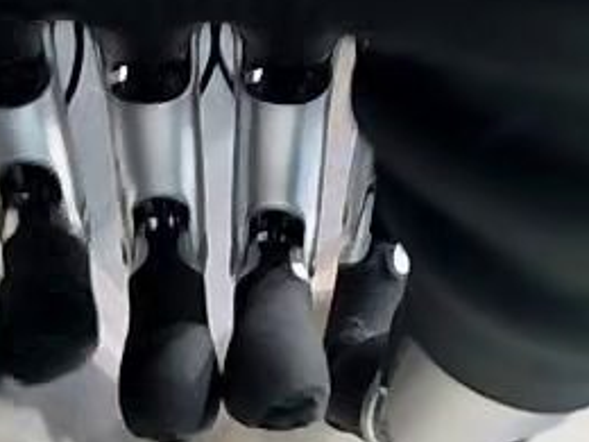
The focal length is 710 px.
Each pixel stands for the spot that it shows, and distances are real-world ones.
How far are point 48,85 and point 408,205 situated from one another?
3.13 inches

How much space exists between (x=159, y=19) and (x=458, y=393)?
6.0 centimetres

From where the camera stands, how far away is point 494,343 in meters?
0.083

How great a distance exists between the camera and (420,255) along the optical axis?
8.3cm

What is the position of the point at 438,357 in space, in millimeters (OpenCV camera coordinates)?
(19, 18, 93)

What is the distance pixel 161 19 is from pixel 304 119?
56 millimetres

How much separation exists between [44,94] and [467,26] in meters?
0.090

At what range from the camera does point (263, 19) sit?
0.258 feet

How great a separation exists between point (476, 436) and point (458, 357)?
0.064ft

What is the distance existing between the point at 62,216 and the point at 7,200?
1.0 cm

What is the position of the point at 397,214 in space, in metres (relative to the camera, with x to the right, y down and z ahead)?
(0.012, 0.000, 0.082)

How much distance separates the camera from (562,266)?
0.070 metres

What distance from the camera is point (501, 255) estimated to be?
2.91 inches

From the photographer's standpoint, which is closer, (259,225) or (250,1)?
(250,1)

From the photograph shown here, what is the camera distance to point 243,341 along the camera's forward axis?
127mm

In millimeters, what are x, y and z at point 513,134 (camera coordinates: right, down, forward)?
(19, -7, 65)

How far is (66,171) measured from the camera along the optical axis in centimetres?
13.6

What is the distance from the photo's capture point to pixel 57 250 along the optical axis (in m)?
0.130

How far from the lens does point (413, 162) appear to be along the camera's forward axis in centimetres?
7.3
